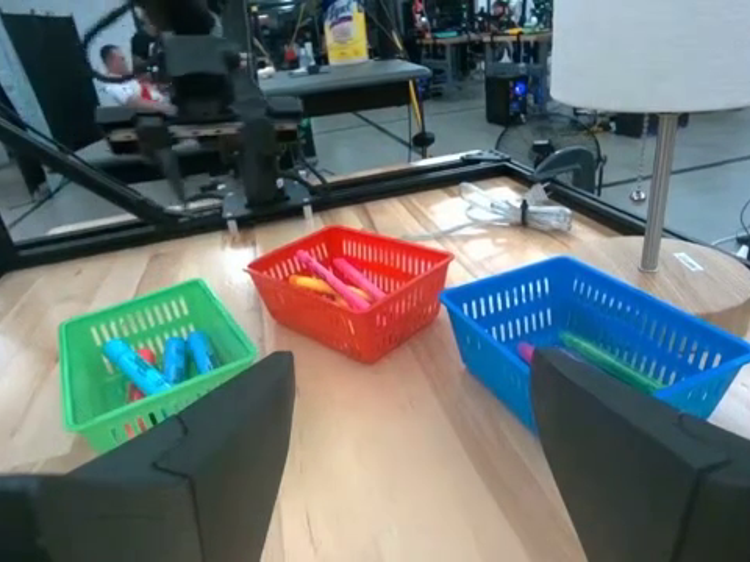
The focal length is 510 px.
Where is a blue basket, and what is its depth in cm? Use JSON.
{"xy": [599, 337], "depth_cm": 36.3}
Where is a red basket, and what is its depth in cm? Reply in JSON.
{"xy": [347, 288], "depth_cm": 44.9}
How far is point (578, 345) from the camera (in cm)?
36.1
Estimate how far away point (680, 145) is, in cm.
388.7
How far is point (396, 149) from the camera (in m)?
3.820
